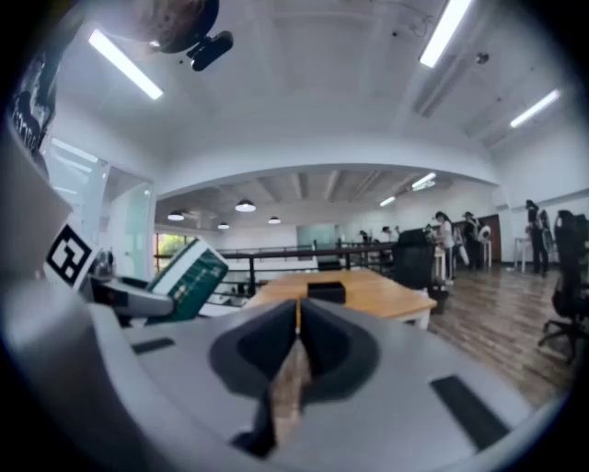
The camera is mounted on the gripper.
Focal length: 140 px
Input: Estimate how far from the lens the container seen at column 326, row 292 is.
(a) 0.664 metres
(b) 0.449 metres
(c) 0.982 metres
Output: a
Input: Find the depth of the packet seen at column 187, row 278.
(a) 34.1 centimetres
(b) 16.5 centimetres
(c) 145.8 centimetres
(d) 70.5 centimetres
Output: b
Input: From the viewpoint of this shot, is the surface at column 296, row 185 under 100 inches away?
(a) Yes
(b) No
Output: b
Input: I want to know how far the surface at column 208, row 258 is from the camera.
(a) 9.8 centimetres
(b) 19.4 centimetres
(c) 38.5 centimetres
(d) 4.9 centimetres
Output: b
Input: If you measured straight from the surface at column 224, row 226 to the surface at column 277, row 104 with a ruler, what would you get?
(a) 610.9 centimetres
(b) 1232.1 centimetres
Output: a
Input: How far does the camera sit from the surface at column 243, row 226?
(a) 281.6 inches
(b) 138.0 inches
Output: a
